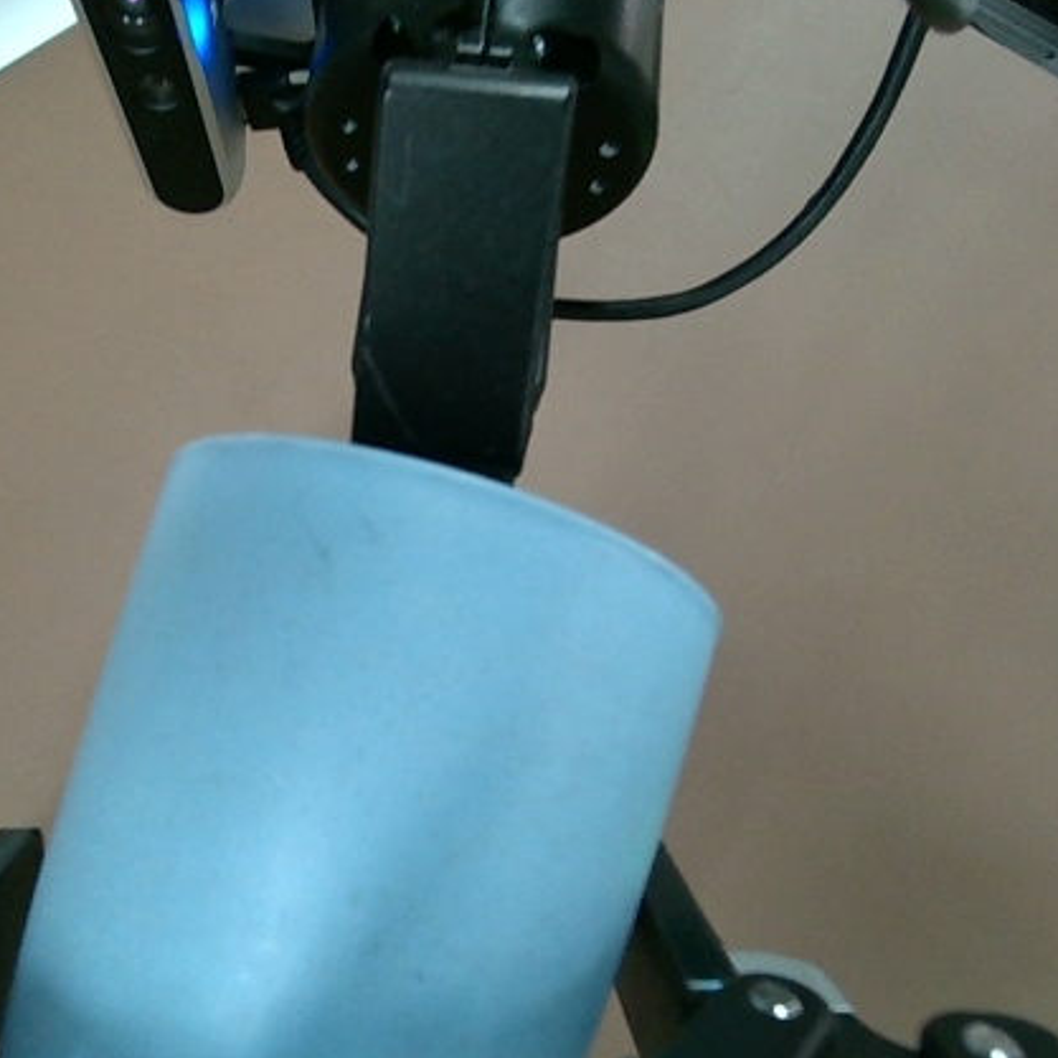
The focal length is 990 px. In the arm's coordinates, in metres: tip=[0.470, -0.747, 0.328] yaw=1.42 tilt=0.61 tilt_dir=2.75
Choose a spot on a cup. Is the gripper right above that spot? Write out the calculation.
Cup: at (381, 795)
Where the gripper would land: (324, 895)
Gap right in the image ~ 0.000 m
Gap up in the image ~ 0.000 m
Image right, in the arm's axes = (cos(yaw), sin(yaw)) = (cos(1.42), sin(1.42)) = (0.150, 0.989)
Image up, in the arm's axes = (-sin(yaw), cos(yaw)) = (-0.989, 0.150)
Move = gap right * image right + gap up * image up = 0.000 * (0.150, 0.989) + 0.000 * (-0.989, 0.150) = (0.000, 0.000) m
New position = tip + move = (0.470, -0.747) + (0.000, 0.000) = (0.470, -0.747) m
Length of the move = sqrt(0.000**2 + 0.000**2) = 0.000 m
Lined up (within 0.02 m)? 0.000 < 0.02, so yes
